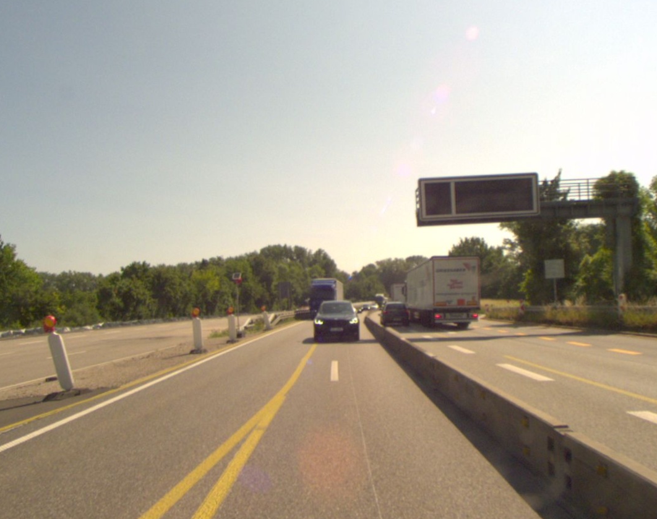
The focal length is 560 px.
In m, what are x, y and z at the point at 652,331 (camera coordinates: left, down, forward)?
(-12.09, 2.73, 20.64)

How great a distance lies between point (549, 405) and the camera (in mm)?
8461

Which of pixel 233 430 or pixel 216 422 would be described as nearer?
pixel 233 430

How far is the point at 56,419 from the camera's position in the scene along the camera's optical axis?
8693 mm

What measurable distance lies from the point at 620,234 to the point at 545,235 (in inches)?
349

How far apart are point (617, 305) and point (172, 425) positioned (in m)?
24.3

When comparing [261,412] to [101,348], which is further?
[101,348]

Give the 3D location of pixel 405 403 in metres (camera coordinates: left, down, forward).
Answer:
(-1.25, 2.33, 8.88)

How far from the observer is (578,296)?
32.9 meters

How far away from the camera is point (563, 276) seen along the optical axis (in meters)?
30.7

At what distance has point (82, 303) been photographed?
2479 inches

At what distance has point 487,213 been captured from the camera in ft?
86.6

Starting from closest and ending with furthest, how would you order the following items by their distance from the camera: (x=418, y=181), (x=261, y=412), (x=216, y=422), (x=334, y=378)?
1. (x=216, y=422)
2. (x=261, y=412)
3. (x=334, y=378)
4. (x=418, y=181)

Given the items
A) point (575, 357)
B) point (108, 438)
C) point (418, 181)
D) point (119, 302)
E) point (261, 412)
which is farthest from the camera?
point (119, 302)

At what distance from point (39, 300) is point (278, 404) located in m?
55.9

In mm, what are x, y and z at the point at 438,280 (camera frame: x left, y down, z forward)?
(-5773, 1172, 29274)

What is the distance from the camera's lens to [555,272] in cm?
3075

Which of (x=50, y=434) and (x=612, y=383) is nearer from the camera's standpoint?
(x=50, y=434)

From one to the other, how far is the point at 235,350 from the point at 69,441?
1318cm

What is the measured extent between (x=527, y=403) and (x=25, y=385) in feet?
44.6

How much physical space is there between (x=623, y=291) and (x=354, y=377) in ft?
63.1

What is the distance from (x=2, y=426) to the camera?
337 inches

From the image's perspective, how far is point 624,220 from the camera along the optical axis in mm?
26714
